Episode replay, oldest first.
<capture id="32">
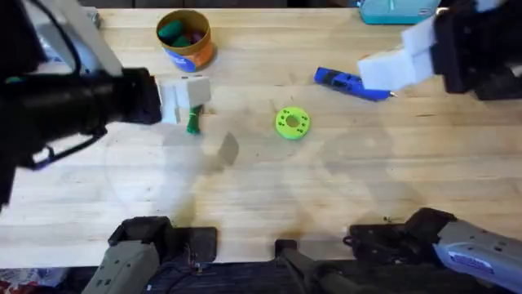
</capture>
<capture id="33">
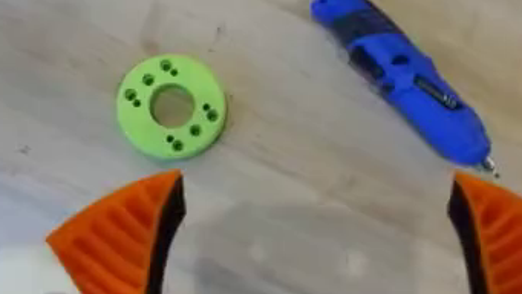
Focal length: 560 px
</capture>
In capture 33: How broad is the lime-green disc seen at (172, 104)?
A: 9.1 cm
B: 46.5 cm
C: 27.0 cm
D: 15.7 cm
A
